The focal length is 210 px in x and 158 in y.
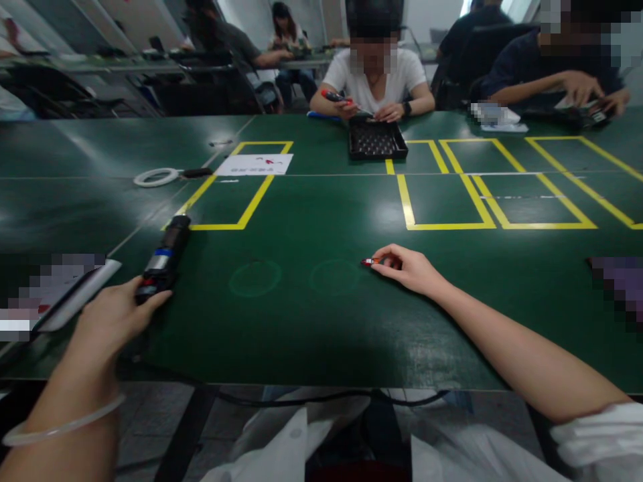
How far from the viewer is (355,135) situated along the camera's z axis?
79.2 centimetres

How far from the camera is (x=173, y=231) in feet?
1.669

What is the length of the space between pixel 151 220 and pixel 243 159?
1.223ft

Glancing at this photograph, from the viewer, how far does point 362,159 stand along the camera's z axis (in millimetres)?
680

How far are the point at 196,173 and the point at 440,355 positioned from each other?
870mm

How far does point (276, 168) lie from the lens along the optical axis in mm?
710

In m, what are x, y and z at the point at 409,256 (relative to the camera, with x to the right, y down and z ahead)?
(0.134, 0.032, 0.301)

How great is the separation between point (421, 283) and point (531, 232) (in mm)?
316

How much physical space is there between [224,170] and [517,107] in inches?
46.67

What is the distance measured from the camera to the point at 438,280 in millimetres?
275

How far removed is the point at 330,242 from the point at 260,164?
0.484 meters

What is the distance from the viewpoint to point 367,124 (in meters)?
0.877

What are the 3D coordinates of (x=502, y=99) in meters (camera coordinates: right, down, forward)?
(0.739, -0.776, 0.752)

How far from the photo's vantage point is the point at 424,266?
285mm

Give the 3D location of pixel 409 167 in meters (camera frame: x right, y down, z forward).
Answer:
(0.269, -0.297, 0.610)

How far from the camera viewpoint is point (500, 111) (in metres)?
0.738

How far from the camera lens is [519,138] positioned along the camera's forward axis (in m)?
0.658
